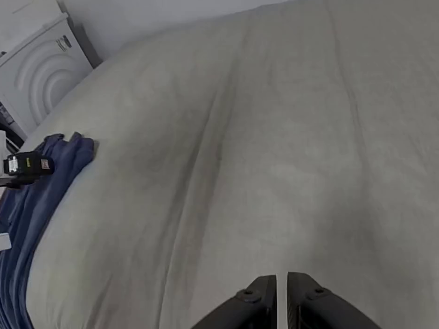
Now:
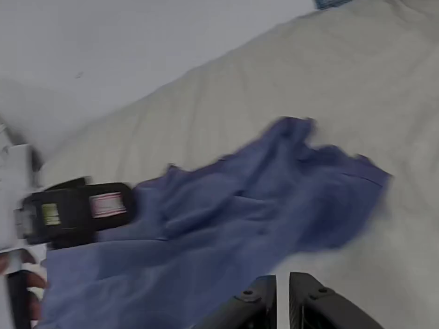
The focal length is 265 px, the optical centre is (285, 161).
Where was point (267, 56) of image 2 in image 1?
[413, 9]
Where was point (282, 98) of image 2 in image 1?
out of view
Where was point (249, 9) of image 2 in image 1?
out of view
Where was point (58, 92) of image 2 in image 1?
out of view
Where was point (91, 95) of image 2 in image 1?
out of view
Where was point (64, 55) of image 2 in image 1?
out of view
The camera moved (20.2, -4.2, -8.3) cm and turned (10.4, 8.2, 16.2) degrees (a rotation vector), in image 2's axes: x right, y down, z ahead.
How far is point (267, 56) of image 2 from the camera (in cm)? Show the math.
Match in image 1: (413, 9)
Lens distortion: too large to triangulate
Depth by eye ≈ 79.2 cm
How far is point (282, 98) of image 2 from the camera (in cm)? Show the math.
Match in image 1: out of view, so can't triangulate
Depth by eye ≈ 54.0 cm
